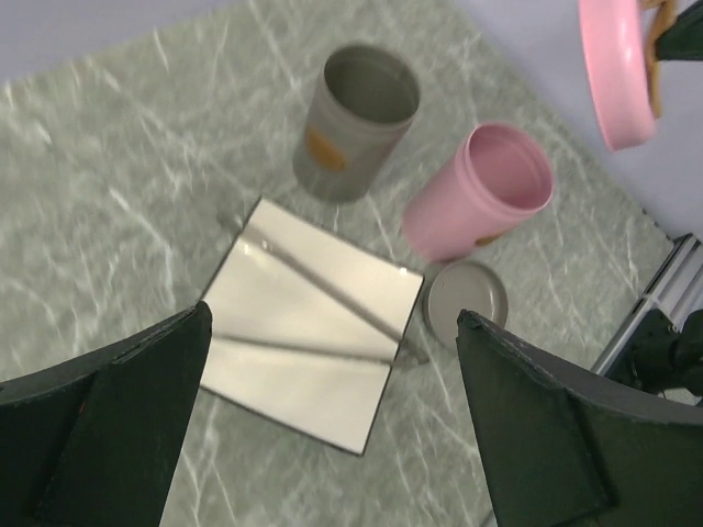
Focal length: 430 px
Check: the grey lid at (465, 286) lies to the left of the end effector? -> Nope
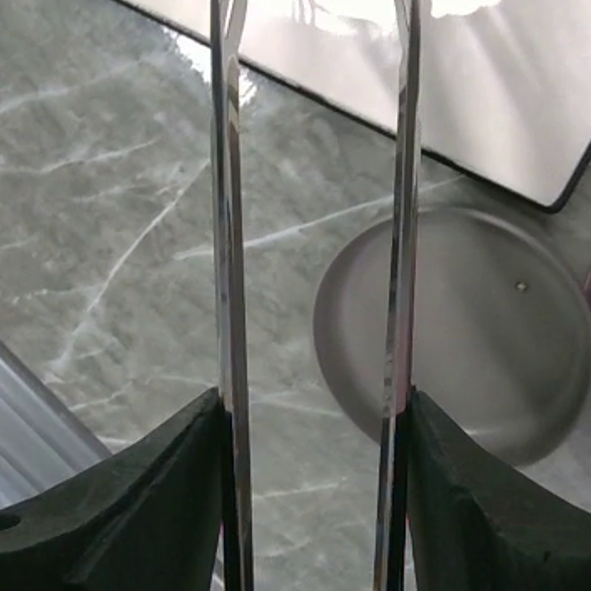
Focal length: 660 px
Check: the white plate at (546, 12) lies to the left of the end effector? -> Nope
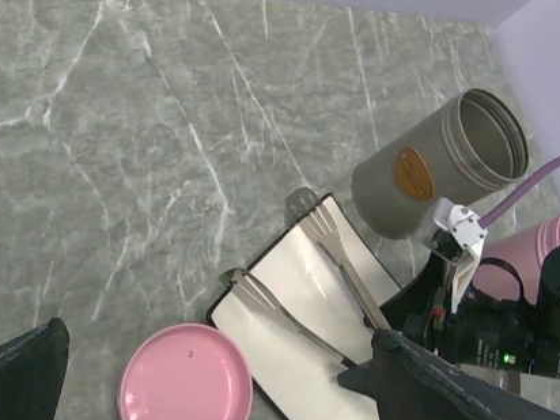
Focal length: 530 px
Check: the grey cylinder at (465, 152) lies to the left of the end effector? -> Nope
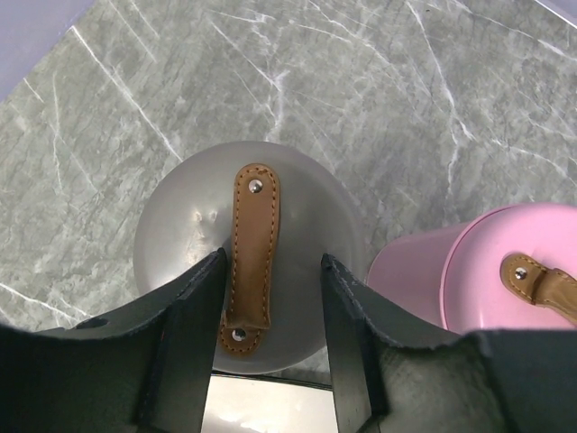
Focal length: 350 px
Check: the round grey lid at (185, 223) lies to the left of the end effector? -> Yep
